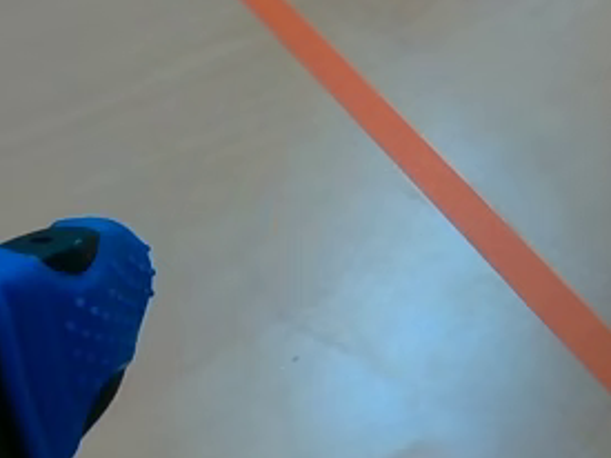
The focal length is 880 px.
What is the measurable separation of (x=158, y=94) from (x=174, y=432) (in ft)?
0.572

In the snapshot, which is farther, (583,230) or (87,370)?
(583,230)

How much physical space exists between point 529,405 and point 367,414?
0.199 ft

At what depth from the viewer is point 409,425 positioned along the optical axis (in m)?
0.321

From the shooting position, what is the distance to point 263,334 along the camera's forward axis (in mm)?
349

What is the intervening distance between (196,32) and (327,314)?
0.182 meters

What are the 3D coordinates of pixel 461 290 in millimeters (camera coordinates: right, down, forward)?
(64, 25, 353)

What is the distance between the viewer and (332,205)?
0.384 m

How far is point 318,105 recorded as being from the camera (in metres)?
0.420

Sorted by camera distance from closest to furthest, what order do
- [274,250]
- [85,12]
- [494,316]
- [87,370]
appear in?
[87,370], [494,316], [274,250], [85,12]

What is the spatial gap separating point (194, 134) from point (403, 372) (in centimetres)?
15.5

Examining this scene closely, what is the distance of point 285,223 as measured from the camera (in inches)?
14.95

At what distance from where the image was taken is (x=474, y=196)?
1.247 feet

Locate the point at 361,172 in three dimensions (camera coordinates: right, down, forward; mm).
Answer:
(26, -25, 393)

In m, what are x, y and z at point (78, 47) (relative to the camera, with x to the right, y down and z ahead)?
(-0.112, -0.091, 0.455)

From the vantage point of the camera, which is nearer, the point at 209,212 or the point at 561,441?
the point at 561,441

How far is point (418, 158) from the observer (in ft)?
1.297

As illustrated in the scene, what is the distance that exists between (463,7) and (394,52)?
1.97 inches

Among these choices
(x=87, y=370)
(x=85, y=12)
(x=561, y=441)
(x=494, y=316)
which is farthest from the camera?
(x=85, y=12)

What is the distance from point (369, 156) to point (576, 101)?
0.346ft

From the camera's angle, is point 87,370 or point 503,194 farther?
point 503,194

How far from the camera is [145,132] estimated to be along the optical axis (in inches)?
16.42

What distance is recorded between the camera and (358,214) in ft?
1.246
